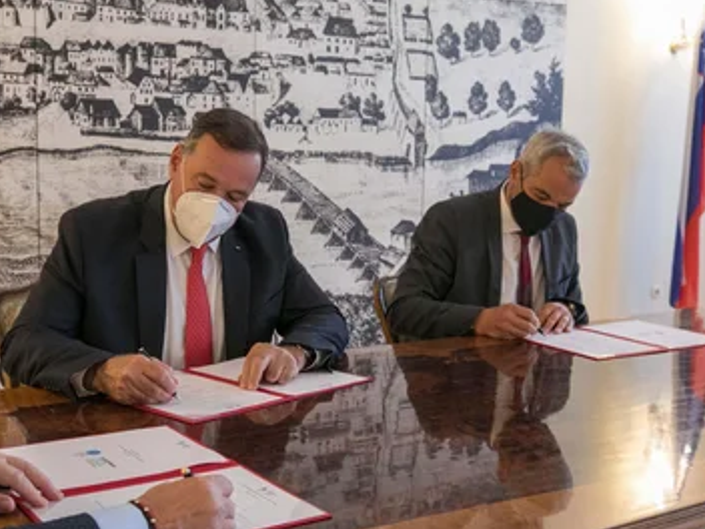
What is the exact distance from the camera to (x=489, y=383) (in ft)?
6.56

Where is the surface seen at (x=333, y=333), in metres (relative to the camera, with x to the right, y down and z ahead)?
(-0.05, 0.17, 2.21)

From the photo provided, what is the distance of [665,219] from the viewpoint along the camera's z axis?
5.81 metres

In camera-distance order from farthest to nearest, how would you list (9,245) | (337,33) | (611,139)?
(611,139), (337,33), (9,245)

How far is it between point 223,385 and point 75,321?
45 centimetres

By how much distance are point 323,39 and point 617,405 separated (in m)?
2.94

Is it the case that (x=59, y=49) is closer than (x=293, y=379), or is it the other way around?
(x=293, y=379)

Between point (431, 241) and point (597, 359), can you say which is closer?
point (597, 359)

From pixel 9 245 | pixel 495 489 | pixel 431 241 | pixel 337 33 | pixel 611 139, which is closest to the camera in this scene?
pixel 495 489

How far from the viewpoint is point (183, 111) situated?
4.02 meters

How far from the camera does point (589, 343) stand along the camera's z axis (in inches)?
97.5

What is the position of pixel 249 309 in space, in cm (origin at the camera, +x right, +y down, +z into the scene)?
(-26, 11, 232)

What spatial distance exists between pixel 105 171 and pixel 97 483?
2.80m

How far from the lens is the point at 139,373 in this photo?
1.68 metres

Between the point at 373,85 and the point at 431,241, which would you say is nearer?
the point at 431,241

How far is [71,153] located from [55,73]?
32 cm

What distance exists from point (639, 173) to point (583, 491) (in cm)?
463

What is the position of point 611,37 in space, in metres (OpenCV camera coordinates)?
(1.50, -1.32, 5.42)

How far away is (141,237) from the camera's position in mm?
2208

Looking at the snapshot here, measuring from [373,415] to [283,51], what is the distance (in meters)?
2.87

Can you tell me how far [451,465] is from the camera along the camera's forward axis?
1428 millimetres

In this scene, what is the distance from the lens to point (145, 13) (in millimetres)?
3889

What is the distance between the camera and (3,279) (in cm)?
372
